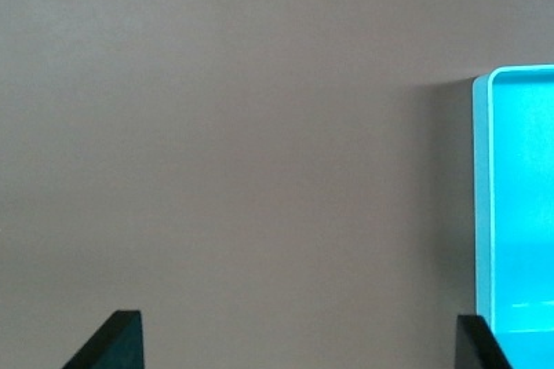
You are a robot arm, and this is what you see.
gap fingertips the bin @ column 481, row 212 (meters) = 0.440
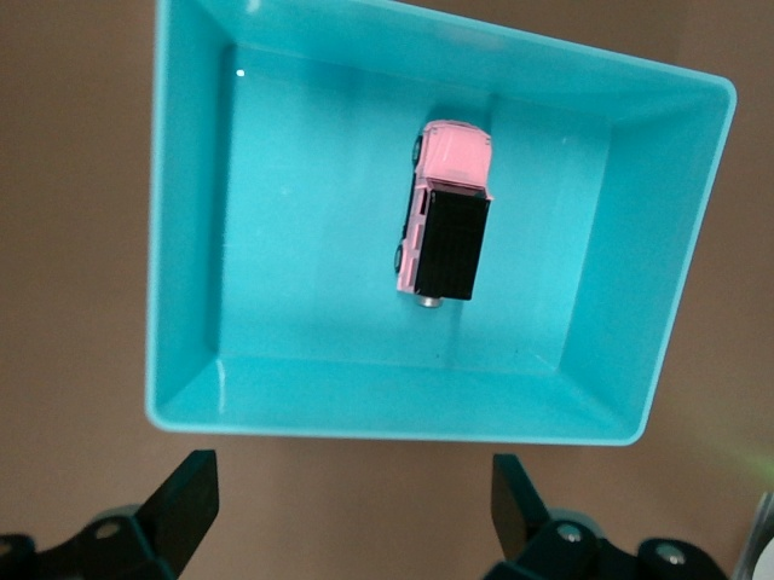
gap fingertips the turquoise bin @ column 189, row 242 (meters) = 0.192
